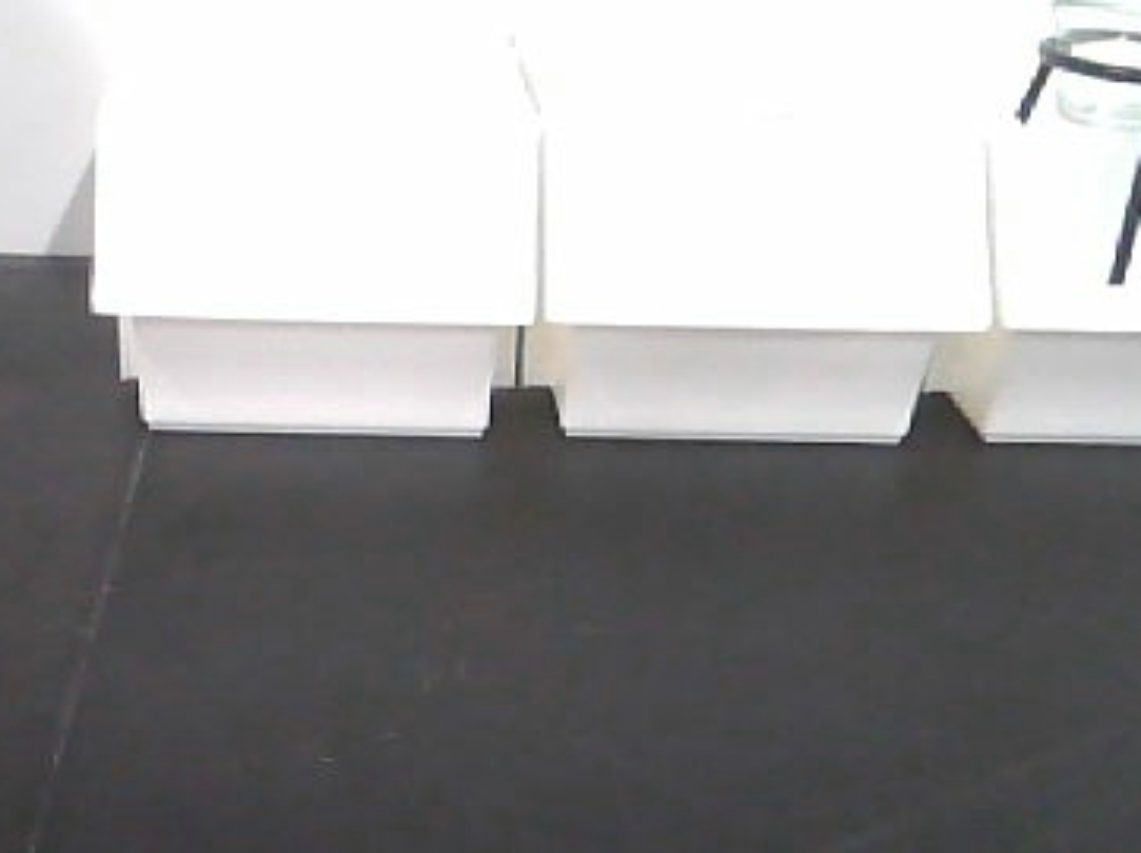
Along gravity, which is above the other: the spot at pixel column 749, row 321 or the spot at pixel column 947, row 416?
the spot at pixel column 749, row 321
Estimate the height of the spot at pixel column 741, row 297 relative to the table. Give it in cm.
6.0 cm
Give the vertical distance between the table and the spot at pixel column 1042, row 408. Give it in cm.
1.6 cm
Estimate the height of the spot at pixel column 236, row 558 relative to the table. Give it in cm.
0.0 cm
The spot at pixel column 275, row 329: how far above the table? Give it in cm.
4.2 cm
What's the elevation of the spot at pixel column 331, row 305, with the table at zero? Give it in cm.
5.5 cm
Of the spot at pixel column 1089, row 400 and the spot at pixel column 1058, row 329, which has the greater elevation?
the spot at pixel column 1058, row 329
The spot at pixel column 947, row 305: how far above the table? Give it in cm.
5.9 cm
